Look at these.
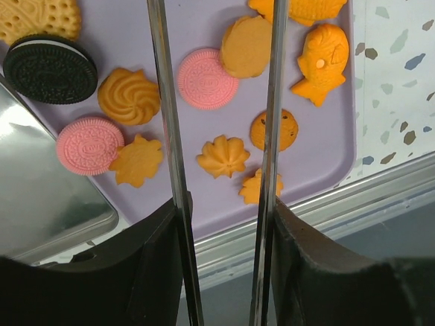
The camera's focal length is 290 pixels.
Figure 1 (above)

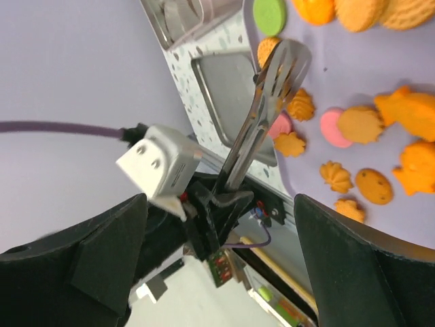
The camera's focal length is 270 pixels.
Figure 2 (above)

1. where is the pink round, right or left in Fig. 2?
Right.
